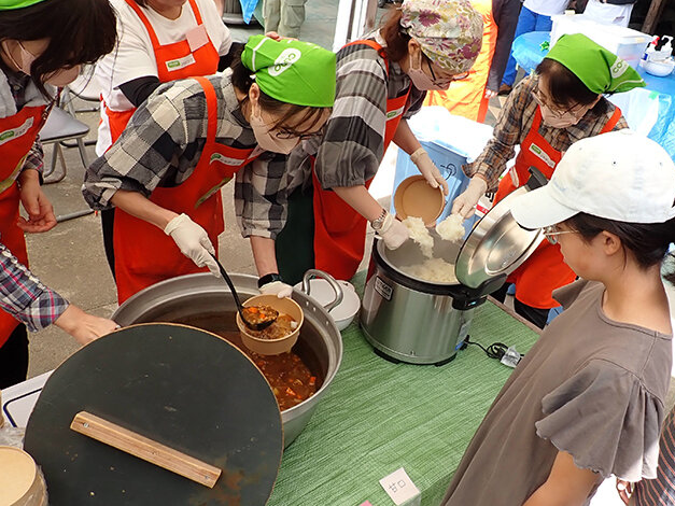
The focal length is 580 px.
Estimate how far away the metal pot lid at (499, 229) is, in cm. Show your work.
Edges: (533, 190), (455, 269)
Real span ≈ 29.9 cm
Span in the image = √((533 − 455)² + (269 − 190)²) = 111 px
Distance from the camera = focal length × real span ÷ span in the image = 580 × 29.9 ÷ 111 = 156.2 cm
